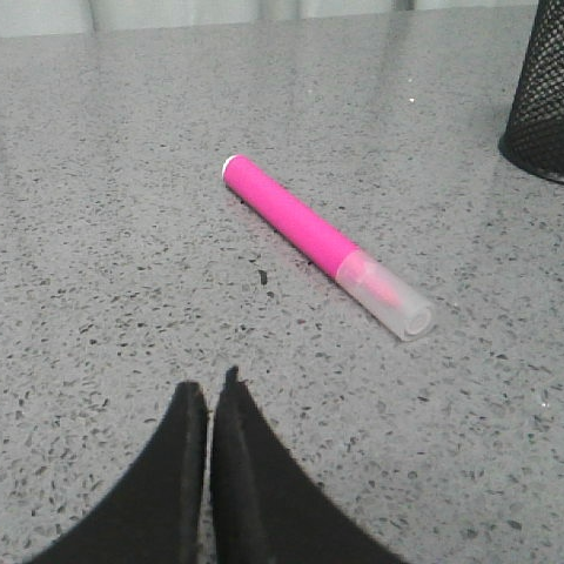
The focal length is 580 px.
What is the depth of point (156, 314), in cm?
20.7
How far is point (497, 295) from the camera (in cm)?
20.8
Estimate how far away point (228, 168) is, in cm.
27.6
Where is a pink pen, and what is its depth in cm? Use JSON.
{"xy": [391, 300], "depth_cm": 19.4}
